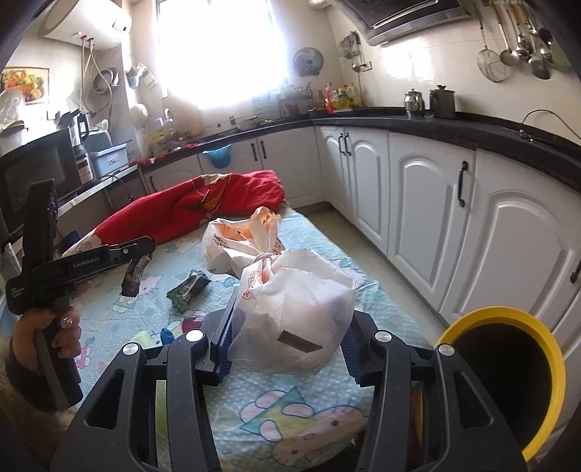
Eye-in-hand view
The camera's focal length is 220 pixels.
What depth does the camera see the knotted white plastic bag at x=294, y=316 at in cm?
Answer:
Estimated at 8.2 centimeters.
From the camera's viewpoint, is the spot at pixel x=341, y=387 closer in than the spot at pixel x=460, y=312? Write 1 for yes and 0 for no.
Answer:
1
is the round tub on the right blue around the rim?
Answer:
no, its rim is yellow.
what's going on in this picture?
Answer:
a black gripper is holding a crumpled plastic bag over a table with a floral cloth in a kitchen, with a hand on another black device at the left.
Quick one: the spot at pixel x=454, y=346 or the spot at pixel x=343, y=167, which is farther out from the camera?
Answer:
The spot at pixel x=343, y=167 sits farther back.
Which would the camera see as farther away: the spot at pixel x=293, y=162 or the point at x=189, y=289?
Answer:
That's the spot at pixel x=293, y=162.
